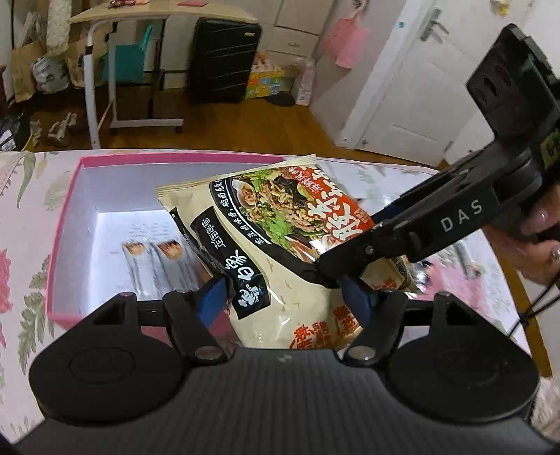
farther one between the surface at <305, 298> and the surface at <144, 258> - The surface at <144, 258>.
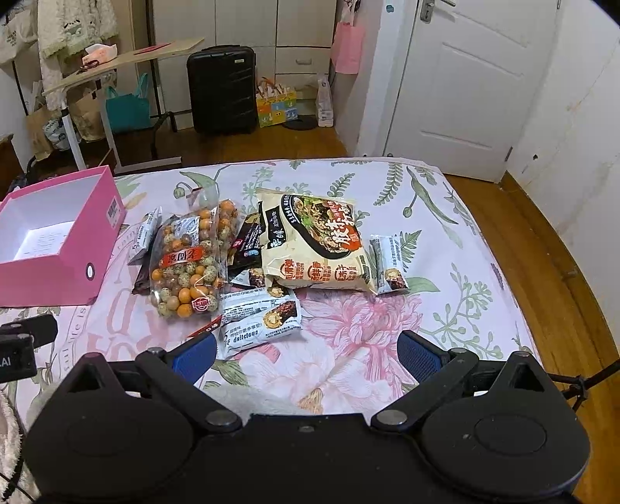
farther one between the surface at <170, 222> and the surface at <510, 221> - The surface at <510, 221>.
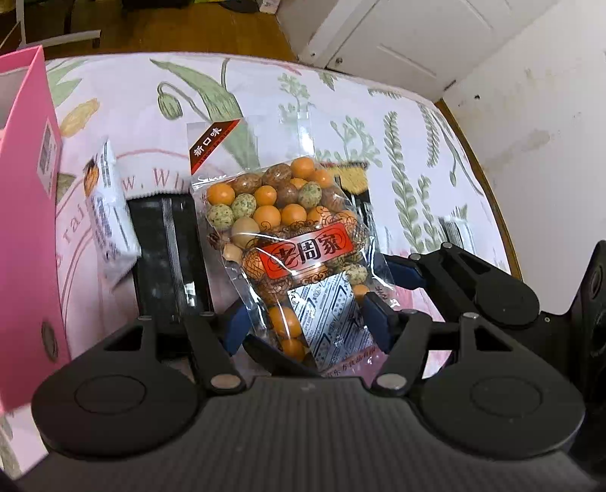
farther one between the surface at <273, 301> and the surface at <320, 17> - The surface at <320, 17>.
